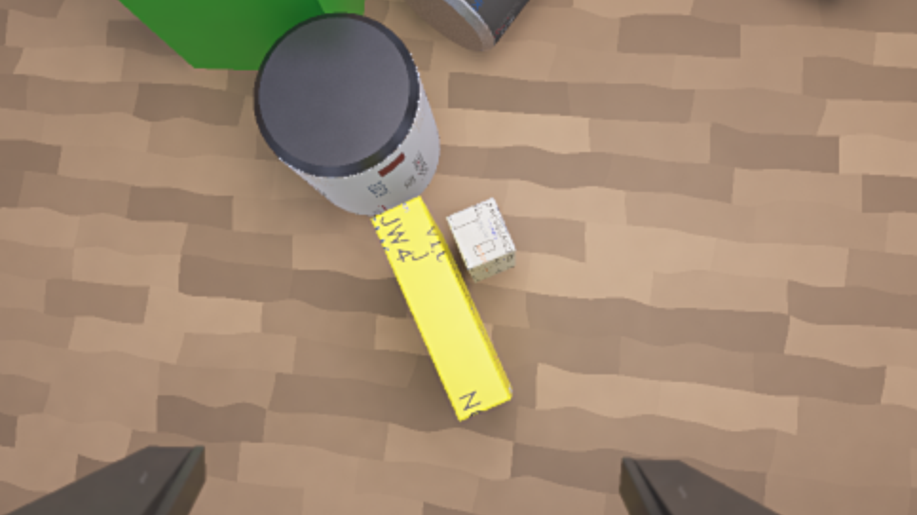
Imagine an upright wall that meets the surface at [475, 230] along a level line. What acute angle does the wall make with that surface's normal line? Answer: approximately 0°
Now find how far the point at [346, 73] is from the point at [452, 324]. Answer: approximately 11.8 centimeters
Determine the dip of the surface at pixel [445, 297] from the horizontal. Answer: approximately 0°
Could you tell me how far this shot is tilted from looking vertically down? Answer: approximately 7°
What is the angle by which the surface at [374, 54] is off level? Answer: approximately 0°
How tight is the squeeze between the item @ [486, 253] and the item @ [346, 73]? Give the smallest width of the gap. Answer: approximately 3.1 centimeters
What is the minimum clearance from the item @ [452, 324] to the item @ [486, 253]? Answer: approximately 0.5 centimeters
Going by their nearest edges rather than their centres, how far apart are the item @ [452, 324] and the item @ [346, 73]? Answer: approximately 2.2 centimeters
